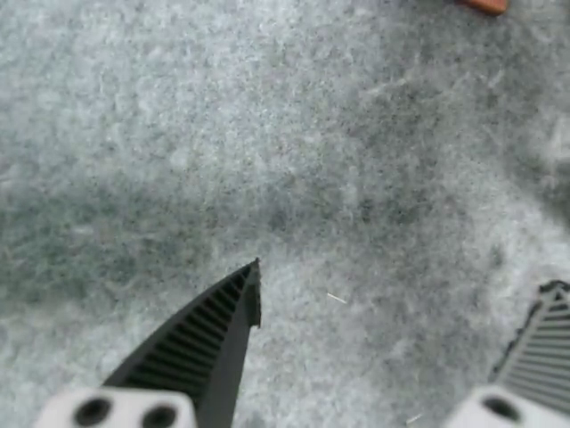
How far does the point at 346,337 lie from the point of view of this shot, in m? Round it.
Maybe 0.16 m.
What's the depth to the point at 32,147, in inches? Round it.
Somewhere near 6 in.
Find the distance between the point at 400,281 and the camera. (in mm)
The camera is 162 mm from the point at 400,281.
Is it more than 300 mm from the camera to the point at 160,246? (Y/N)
N
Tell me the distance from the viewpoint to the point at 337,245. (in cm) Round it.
Roughly 16 cm from the viewpoint.
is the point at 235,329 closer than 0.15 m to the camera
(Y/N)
Y
